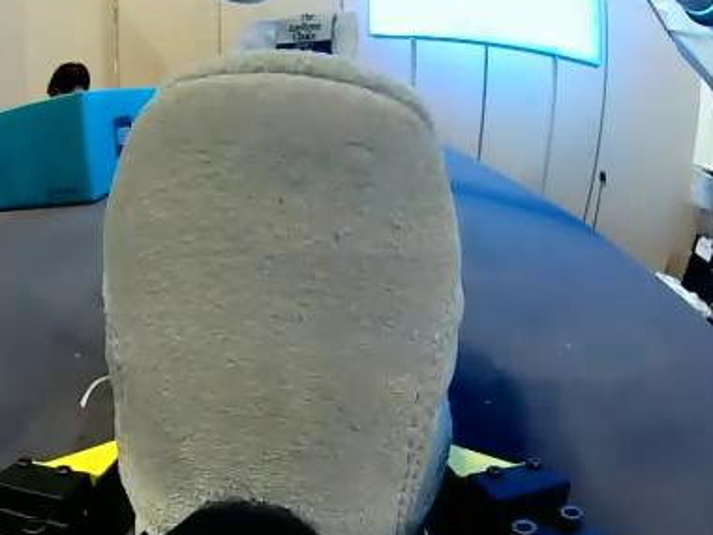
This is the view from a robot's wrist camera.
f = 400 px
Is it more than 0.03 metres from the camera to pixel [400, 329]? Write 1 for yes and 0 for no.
1
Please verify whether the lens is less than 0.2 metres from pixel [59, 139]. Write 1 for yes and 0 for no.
0
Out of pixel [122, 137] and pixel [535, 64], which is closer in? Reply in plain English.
Pixel [122, 137], by the look of it.
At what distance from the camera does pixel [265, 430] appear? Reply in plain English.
0.061 metres from the camera.
